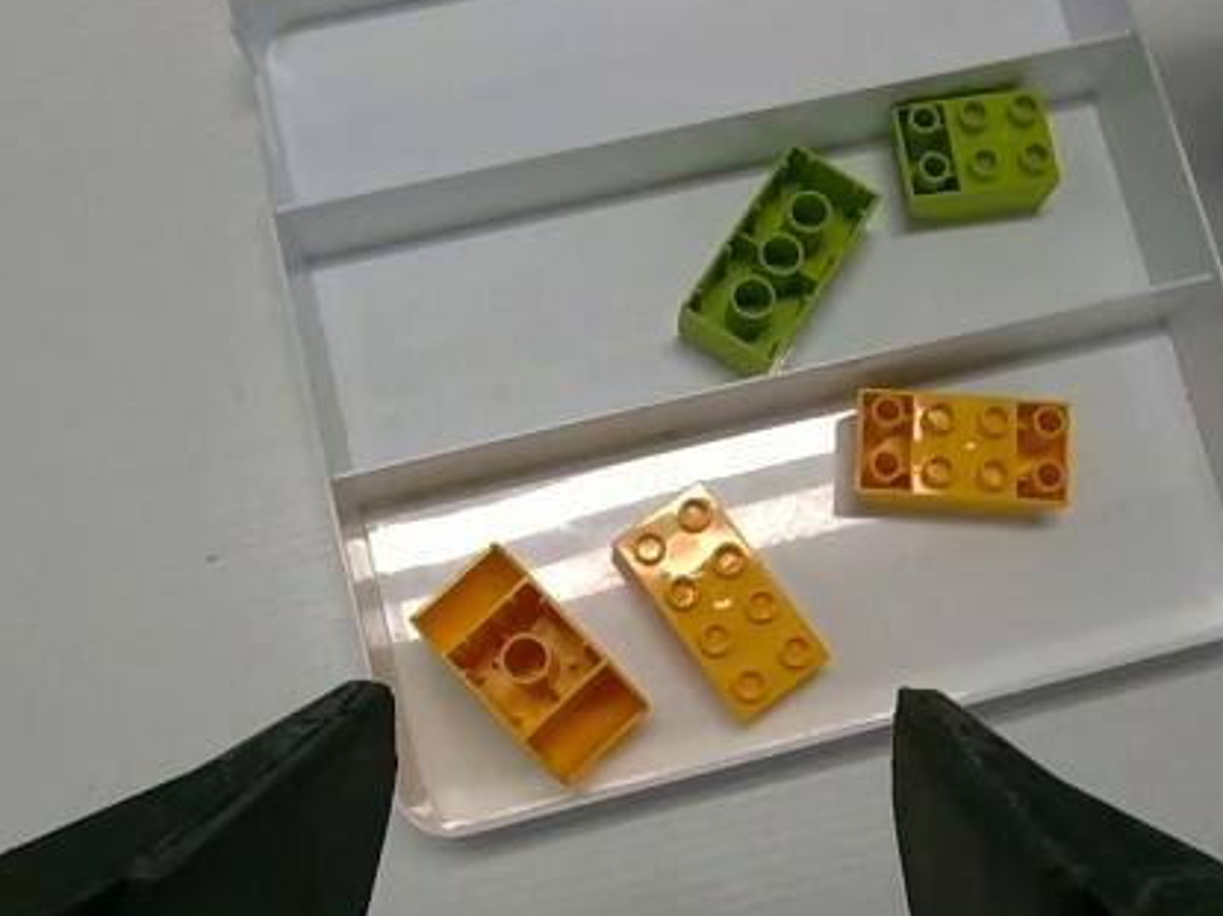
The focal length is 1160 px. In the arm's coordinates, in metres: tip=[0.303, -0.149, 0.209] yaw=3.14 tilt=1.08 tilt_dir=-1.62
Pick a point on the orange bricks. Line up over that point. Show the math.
Orange bricks: pixel (717, 599)
Spot straight below the gripper: (612, 766)
Offset right in the picture ≈ 0.029 m
Offset up in the picture ≈ 0.046 m
Picture right, in the arm's axes = (cos(yaw), sin(yaw)) = (cos(3.14), sin(3.14)) = (-1.000, 0.002)
Picture up, in the arm's axes = (-sin(yaw), cos(yaw)) = (-0.002, -1.000)
Move = offset right × picture right + offset up × picture up = 0.029 × (-1.000, 0.002) + 0.046 × (-0.002, -1.000) = (-0.029, -0.046) m
Goal = tip + move = (0.303, -0.149) + (-0.029, -0.046) = (0.274, -0.195) m
Distance to move = √((-0.029)² + (-0.046)²) = 0.054 m
Lined up to begin with (within 0.02 m)? 0.054 ≥ 0.02, so no
